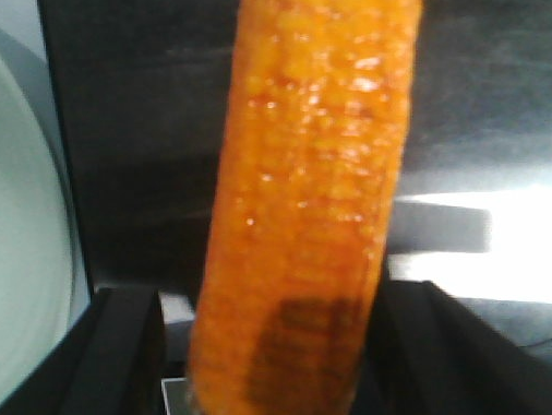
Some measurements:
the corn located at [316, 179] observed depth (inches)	3.9
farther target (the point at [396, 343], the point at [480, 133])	point at [480, 133]
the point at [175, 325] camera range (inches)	6.0
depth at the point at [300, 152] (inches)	3.9
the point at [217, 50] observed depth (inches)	5.3
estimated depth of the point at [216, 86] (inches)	5.4
